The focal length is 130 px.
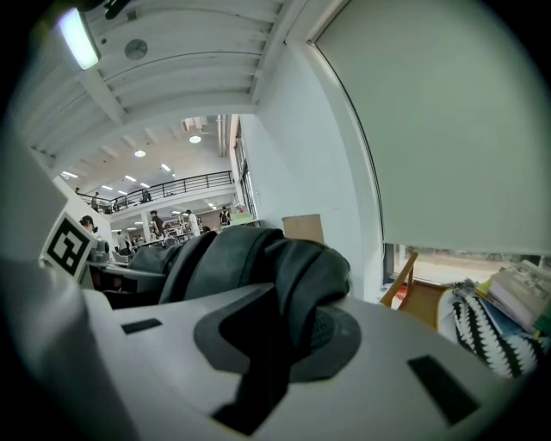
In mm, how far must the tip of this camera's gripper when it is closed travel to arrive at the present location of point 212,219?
5131

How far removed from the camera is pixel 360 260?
25.54 inches

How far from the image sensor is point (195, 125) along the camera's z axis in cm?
303.1

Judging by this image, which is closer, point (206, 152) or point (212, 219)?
point (206, 152)

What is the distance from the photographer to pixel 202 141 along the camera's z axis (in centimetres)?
366.0

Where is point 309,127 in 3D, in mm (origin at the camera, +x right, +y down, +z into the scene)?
(216, -626, 760)

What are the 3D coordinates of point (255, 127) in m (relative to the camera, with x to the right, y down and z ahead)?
(-0.321, -1.303, 1.615)

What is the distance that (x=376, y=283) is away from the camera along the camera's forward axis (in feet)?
2.261

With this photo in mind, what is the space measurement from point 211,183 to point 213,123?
6.369 ft

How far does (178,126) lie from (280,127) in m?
4.029

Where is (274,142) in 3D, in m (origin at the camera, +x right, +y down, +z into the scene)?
(-0.037, -0.803, 1.244)

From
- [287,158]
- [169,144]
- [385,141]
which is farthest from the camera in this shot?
[169,144]

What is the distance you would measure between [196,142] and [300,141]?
4.302 meters

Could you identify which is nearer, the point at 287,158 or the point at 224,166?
the point at 287,158

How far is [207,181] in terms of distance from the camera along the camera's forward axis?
3947 millimetres

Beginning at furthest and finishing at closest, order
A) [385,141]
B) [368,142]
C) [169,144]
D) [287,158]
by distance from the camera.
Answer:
[169,144]
[287,158]
[368,142]
[385,141]

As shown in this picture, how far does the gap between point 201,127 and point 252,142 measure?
2852mm

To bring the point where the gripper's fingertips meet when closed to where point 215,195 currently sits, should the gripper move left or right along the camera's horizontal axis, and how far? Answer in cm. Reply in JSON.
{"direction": "left", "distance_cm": 213.6}

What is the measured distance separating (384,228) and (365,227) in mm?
166

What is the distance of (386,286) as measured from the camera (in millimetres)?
702

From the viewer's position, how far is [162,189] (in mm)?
3402

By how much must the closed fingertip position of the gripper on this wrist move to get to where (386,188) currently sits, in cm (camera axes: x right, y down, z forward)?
(60.6, -22.2, 46.9)

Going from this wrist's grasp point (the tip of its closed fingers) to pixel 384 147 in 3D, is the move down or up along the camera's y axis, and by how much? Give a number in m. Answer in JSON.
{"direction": "up", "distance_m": 0.433}

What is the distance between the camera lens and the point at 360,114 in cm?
56.6

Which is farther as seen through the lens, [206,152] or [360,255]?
[206,152]

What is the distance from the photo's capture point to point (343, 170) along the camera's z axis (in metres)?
0.631

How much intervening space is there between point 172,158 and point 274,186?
4.154m
